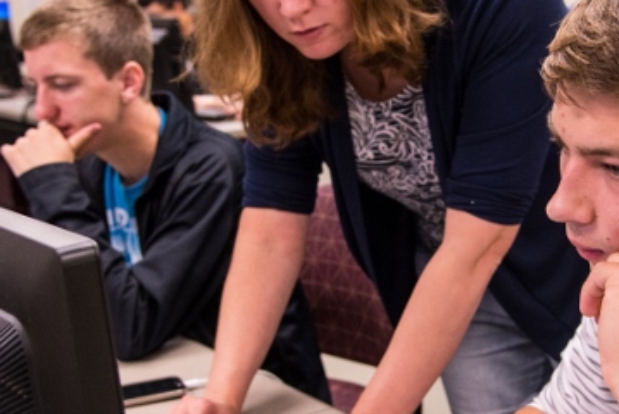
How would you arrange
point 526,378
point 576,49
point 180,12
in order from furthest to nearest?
point 180,12 → point 526,378 → point 576,49

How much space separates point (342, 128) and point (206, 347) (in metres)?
0.48

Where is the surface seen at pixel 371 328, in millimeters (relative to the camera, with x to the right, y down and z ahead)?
(113, 221, 2038)

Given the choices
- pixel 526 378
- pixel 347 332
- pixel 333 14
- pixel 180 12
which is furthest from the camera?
pixel 180 12

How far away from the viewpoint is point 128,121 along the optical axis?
2.02 metres

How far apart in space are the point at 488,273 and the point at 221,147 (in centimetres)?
71

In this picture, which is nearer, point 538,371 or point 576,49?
point 576,49

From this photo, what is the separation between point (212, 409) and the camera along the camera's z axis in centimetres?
137

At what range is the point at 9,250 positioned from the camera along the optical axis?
65 cm

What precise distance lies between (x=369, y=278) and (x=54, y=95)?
0.66 metres

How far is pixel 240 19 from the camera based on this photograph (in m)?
1.51

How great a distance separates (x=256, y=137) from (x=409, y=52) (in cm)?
28

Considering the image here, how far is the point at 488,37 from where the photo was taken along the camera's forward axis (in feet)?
4.68

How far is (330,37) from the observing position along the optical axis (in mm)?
1424

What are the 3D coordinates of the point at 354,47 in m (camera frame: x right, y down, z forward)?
(0.06, -0.20, 1.44)

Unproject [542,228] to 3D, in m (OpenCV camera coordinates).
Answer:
(0.34, 0.03, 1.61)

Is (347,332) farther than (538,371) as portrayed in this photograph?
Yes

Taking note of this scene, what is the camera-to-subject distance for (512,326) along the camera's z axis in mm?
1698

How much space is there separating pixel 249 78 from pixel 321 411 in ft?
1.49

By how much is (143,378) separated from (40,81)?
25.6 inches

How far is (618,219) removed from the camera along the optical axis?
3.10 ft

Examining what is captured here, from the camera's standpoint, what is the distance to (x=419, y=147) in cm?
155
